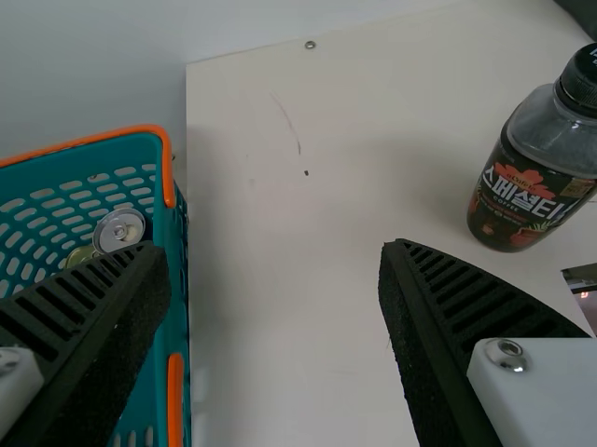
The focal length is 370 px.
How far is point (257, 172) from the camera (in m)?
0.390
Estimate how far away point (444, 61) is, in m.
0.435
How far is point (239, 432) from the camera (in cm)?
27.1
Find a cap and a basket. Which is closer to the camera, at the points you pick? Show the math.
Cap: pixel (576, 83), depth ≈ 18.5 cm
Basket: pixel (59, 188), depth ≈ 42.8 cm
Compare the depths: 18.5 < 42.8
Closer: cap
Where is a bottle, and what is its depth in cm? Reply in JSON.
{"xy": [537, 177], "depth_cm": 22.1}
